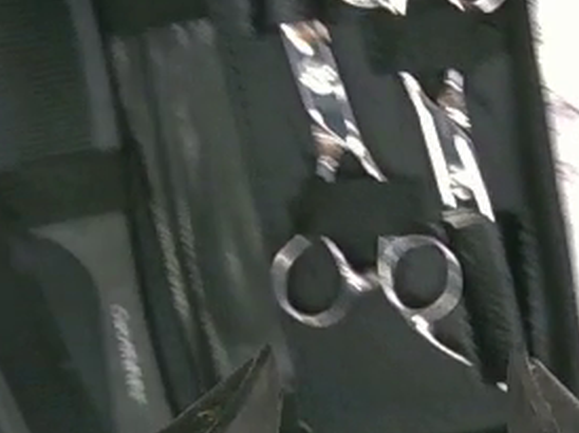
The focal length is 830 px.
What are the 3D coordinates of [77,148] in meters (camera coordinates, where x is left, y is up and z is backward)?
(0.061, 0.019, -0.258)

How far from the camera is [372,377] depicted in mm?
260

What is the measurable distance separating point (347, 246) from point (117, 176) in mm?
72

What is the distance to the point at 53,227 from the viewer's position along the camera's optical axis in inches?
10.30

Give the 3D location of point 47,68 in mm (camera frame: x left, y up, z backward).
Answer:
(68, 42, -255)

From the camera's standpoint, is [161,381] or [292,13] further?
[161,381]

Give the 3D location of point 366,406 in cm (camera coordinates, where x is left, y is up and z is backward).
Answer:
(-2.5, -6.1, -26.2)

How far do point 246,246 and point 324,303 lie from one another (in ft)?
0.097

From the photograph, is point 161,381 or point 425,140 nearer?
point 425,140

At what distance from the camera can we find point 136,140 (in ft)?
0.851

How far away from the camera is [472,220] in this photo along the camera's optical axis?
24.4cm

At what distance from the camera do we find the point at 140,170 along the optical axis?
26.0cm

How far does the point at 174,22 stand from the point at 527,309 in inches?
5.33

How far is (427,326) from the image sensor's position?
0.253 metres

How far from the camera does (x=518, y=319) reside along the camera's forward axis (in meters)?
0.247

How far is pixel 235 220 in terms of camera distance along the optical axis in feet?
0.850

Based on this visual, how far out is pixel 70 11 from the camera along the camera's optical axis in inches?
9.99

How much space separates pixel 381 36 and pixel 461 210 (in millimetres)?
55

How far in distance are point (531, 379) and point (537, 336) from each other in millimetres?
128

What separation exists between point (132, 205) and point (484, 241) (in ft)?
0.350
